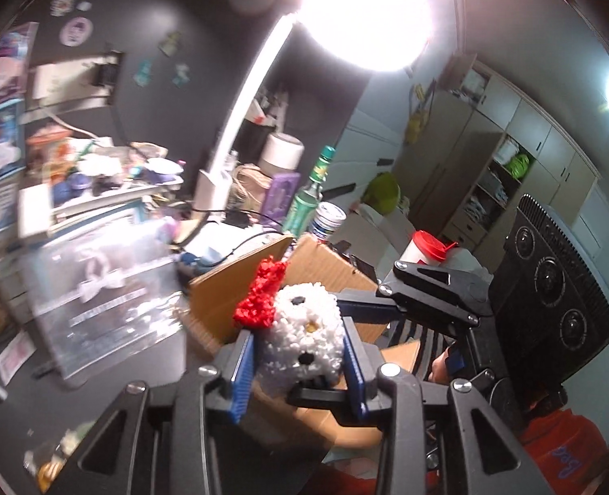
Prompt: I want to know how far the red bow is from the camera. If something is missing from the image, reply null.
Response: 11.8 cm

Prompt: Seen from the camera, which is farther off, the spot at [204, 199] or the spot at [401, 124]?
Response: the spot at [401, 124]

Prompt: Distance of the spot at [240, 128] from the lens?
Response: 53.4 cm

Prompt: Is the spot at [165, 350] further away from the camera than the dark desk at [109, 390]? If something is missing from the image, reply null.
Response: yes

